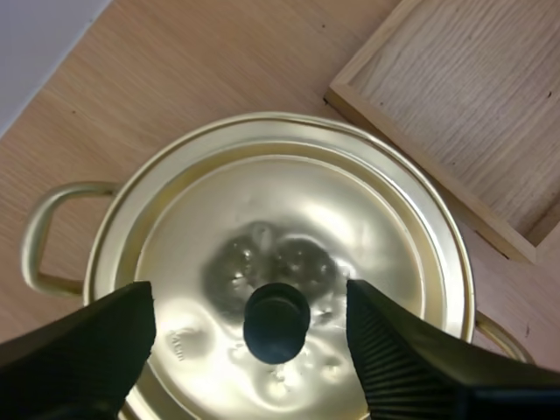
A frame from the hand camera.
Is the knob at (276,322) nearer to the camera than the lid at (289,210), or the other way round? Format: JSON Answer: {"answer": "knob"}
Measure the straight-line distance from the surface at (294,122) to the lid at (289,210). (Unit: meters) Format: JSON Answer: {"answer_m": 0.038}
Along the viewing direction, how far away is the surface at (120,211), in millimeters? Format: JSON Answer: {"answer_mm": 146}
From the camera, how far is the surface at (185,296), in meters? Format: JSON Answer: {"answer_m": 0.152}
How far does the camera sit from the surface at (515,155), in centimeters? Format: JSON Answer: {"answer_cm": 20.9}
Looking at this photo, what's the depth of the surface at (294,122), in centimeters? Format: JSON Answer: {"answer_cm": 14.4}
